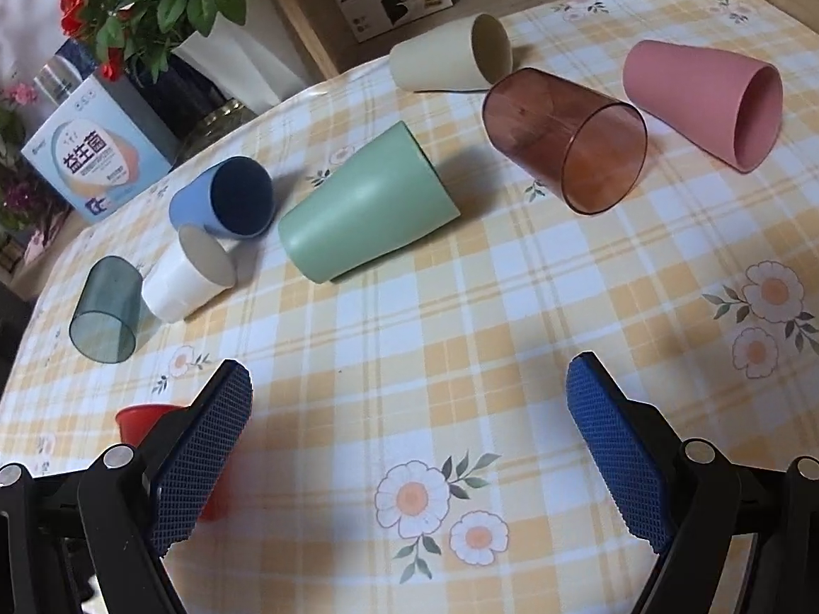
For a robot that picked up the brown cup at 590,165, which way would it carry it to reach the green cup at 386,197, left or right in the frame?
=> Left
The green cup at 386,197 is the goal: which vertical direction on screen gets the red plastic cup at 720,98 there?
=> Down
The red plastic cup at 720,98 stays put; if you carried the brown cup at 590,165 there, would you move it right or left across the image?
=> Right
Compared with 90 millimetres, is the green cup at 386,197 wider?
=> Nope
